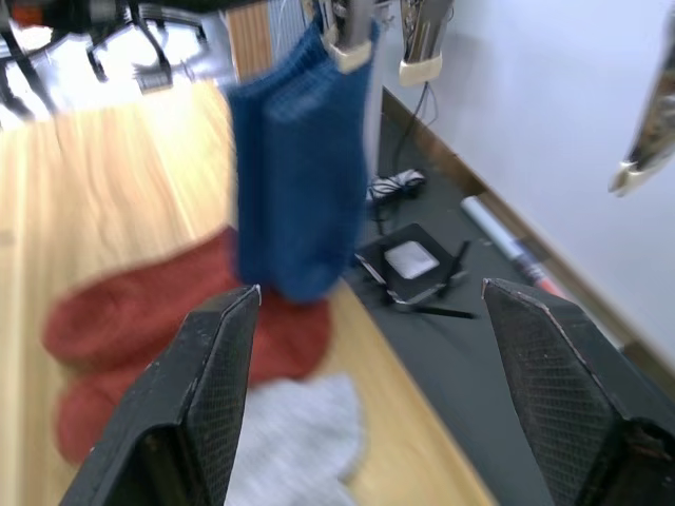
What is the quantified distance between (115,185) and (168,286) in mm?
187

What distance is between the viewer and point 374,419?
27.9cm

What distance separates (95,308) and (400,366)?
0.23 metres

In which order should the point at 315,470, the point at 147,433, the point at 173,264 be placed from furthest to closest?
the point at 173,264 → the point at 315,470 → the point at 147,433

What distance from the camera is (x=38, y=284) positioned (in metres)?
0.35

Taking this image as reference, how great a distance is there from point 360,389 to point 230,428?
0.743 feet

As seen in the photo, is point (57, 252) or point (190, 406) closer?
point (190, 406)

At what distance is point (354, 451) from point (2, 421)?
0.762 ft

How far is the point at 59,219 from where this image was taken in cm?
40.6

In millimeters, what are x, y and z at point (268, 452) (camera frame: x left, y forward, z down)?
(43, 251, 125)

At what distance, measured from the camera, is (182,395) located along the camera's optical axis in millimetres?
61

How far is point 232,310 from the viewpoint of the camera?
3.26 inches

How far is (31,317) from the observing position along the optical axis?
1.057 ft

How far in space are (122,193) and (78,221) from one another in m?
0.05

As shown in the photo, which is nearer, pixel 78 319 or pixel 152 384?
pixel 152 384

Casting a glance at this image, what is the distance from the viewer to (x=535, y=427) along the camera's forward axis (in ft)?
0.26

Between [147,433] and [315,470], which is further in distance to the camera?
[315,470]

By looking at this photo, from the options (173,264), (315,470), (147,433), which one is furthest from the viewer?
(173,264)

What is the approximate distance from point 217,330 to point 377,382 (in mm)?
243

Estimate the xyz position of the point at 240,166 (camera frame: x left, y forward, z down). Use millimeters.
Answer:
(53, 225, -45)

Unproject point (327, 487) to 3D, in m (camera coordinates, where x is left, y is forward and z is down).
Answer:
(0.006, 0.244, 0.142)

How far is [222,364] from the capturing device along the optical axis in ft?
0.24

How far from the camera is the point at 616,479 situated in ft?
0.20
